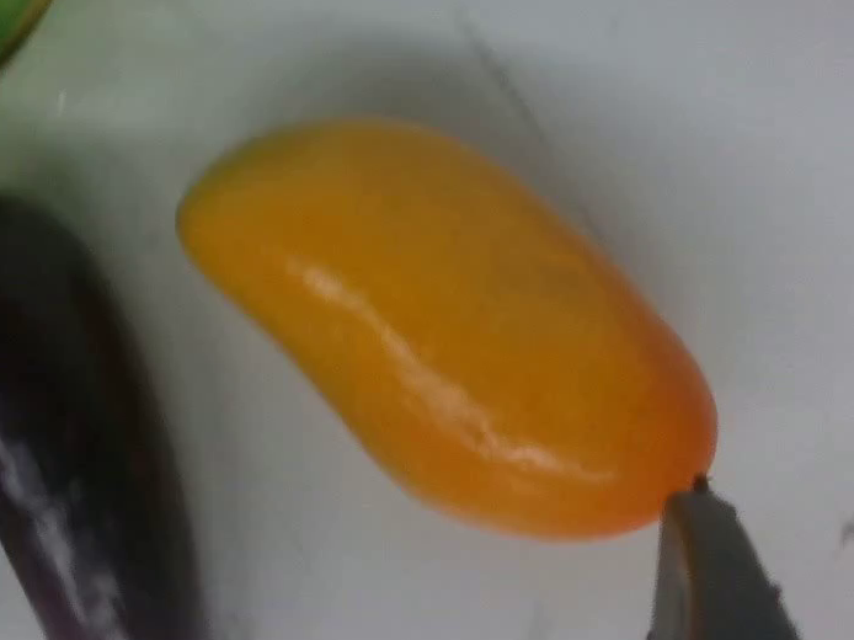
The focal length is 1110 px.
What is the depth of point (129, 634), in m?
0.228
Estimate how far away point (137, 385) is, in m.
0.251
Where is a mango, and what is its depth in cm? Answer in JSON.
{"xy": [448, 321], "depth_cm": 21.9}
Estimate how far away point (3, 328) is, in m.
0.233
